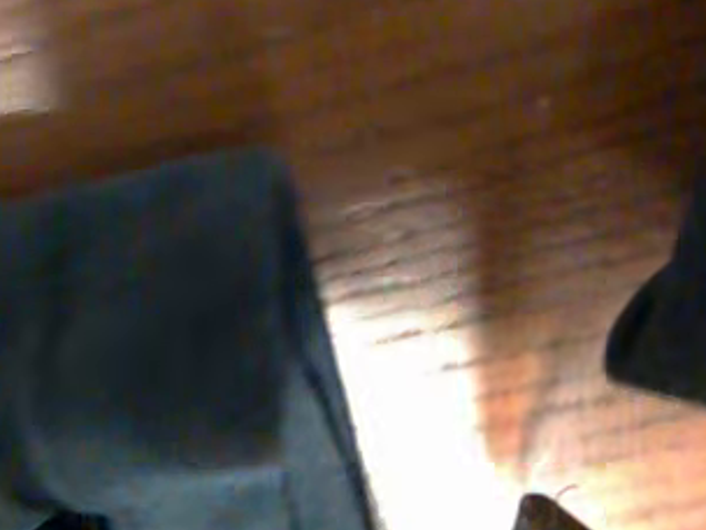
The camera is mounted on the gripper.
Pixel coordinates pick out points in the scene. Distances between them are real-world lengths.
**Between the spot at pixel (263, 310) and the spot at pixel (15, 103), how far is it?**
Taking depth into account, the spot at pixel (15, 103) and the spot at pixel (263, 310) are 0.034 m apart.

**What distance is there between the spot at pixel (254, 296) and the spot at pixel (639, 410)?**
The vector from the spot at pixel (254, 296) to the spot at pixel (639, 410) has a length of 0.052 m.

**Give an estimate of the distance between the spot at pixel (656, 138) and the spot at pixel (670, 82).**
The Euclidean distance from the spot at pixel (656, 138) to the spot at pixel (670, 82) measures 0.006 m.

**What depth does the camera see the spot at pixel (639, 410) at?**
From the lens, the spot at pixel (639, 410) is about 0.098 m away.

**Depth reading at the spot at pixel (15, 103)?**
The z-distance from the camera to the spot at pixel (15, 103) is 0.075 m.

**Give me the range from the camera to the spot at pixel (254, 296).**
The depth of the spot at pixel (254, 296) is 0.085 m.

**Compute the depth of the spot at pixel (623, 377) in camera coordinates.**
From where the picture was taken, the spot at pixel (623, 377) is about 0.073 m away.

